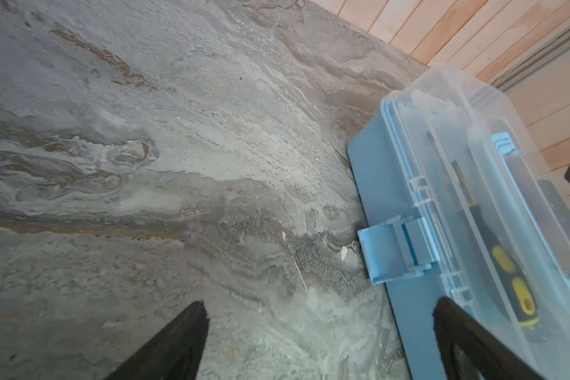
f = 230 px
fingertips to the screwdriver along approach axis: 0.058 metres
the screwdriver side relative to gripper (left/right): right
